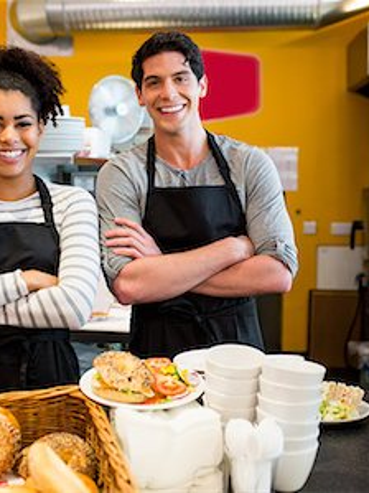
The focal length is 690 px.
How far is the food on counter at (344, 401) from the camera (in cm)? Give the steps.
Endpoints: (321, 401), (362, 401)
Actual size ≈ 8.9 cm
Apparent size = 362 − 321 = 41 px
Depth = focal length × actual size / apparent size = 690 × 8.9 / 41 = 149.8 cm
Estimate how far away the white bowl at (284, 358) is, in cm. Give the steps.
Endpoints: (264, 357), (304, 357)
Actual size ≈ 6.8 cm
Apparent size = 304 − 264 = 40 px
Depth = focal length × actual size / apparent size = 690 × 6.8 / 40 = 117.3 cm
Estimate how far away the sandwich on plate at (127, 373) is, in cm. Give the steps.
Endpoints: (95, 377), (152, 377)
Actual size ≈ 9.3 cm
Apparent size = 152 − 95 = 57 px
Depth = focal length × actual size / apparent size = 690 × 9.3 / 57 = 112.6 cm
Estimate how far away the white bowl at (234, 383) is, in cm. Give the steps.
Endpoints: (204, 381), (257, 387)
Actual size ≈ 8.8 cm
Apparent size = √((257 − 204)² + (387 − 381)²) = 53 px
Depth = focal length × actual size / apparent size = 690 × 8.8 / 53 = 114.6 cm
